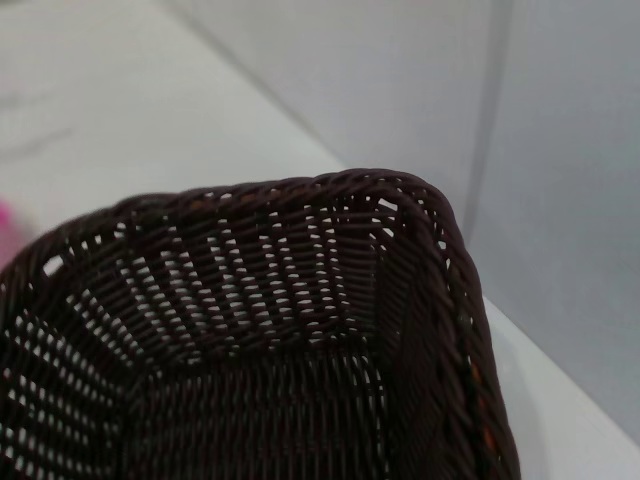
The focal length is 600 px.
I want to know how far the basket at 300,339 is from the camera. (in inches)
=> 14.6 inches
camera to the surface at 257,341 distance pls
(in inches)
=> 14.5 inches
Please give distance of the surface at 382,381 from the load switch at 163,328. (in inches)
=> not in this picture
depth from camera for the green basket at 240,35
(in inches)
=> green basket not found
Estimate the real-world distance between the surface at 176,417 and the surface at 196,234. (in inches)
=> 4.3 inches
